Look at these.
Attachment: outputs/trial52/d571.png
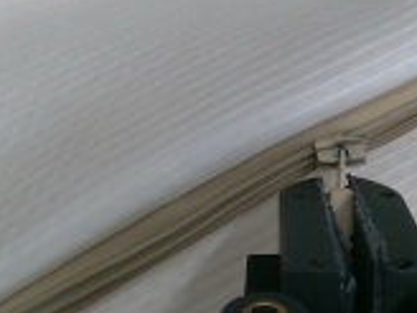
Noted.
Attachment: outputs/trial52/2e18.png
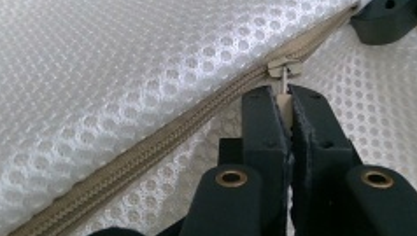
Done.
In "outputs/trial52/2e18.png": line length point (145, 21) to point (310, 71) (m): 0.056
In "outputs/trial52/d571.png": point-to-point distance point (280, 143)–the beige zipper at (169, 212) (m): 0.025
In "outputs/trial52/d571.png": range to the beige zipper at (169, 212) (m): 0.104
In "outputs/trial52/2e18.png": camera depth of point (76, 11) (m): 0.131
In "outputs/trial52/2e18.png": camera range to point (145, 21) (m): 0.126
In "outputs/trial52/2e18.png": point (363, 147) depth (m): 0.120
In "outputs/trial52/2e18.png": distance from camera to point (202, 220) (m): 0.061
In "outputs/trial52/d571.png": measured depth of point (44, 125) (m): 0.126
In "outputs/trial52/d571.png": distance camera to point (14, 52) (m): 0.149
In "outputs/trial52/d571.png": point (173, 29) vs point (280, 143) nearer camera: point (280, 143)
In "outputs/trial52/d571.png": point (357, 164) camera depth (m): 0.106
